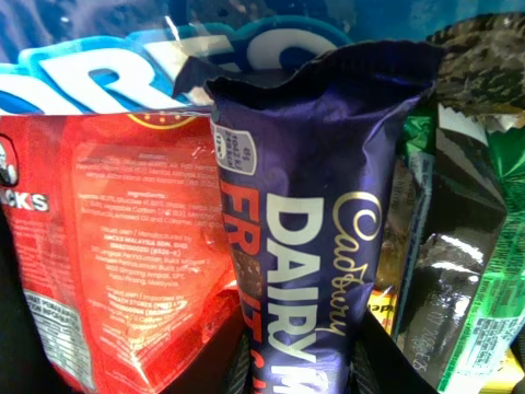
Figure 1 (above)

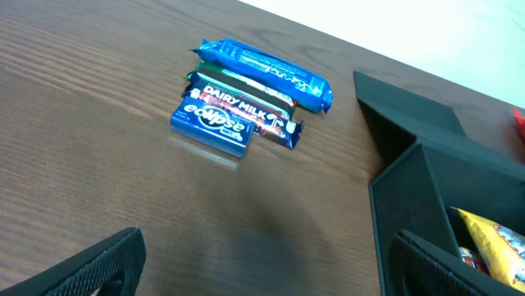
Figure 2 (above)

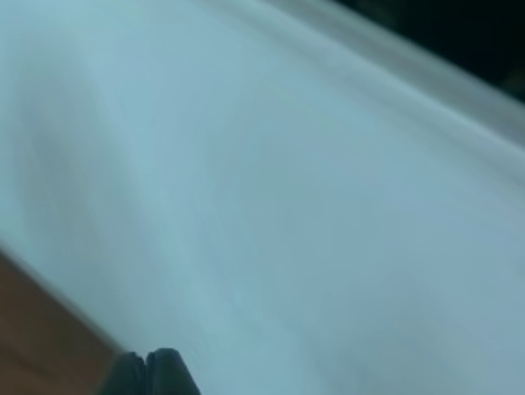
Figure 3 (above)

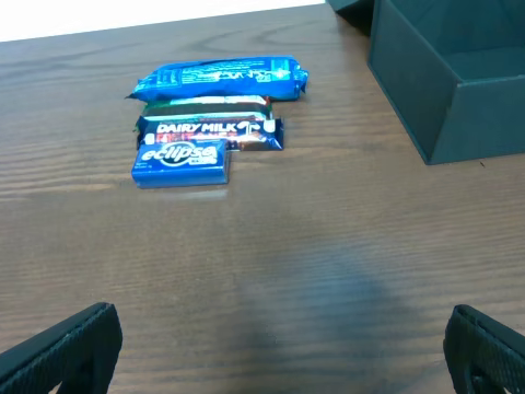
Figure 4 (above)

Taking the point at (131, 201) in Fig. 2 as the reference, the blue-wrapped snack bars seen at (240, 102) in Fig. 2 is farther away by 8.3 cm.
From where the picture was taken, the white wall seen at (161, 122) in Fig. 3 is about 50.8 cm away.
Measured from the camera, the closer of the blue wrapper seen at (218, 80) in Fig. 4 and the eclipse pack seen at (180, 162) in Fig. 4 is the eclipse pack.
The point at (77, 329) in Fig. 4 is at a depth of 8.0 cm.
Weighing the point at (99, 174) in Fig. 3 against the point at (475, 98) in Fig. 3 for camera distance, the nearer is the point at (475, 98) in Fig. 3.
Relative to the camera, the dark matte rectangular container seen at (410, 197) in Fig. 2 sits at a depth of 23.4 cm.
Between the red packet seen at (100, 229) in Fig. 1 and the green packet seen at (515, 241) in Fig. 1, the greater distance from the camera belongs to the red packet.
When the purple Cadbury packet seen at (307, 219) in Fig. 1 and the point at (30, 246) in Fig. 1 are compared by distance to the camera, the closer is the purple Cadbury packet seen at (307, 219) in Fig. 1.
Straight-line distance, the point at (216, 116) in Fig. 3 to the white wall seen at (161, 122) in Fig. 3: 5.4 cm.
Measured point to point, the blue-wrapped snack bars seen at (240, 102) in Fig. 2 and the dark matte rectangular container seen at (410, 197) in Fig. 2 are 19.3 cm apart.
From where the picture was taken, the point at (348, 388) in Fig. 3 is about 52.3 cm away.
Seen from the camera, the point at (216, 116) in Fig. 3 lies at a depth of 48.4 cm.
